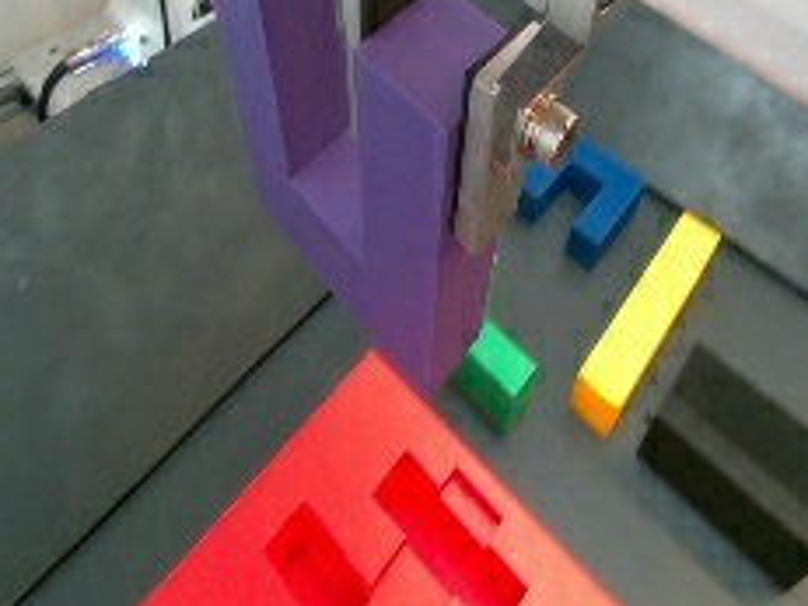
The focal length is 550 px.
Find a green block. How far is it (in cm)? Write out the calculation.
Pixel: (498, 376)
Edges: (472, 401), (521, 351)
Apparent size = sqrt((521 - 472)**2 + (401 - 351)**2) = 70 px
True size ~ 5.5 cm
Depth = focal length * true size / apparent size = 550 * 5.5 / 70 = 43.2 cm
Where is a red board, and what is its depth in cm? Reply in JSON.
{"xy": [376, 569], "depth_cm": 34.3}
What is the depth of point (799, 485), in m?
0.419
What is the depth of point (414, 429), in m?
0.394
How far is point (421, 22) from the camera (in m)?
0.137
